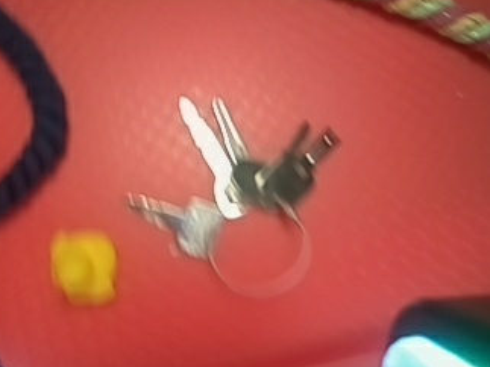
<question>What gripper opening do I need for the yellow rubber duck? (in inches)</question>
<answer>1.1 in</answer>
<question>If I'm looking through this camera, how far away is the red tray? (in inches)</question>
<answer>9.9 in</answer>
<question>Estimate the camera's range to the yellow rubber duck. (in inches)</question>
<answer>8.9 in</answer>
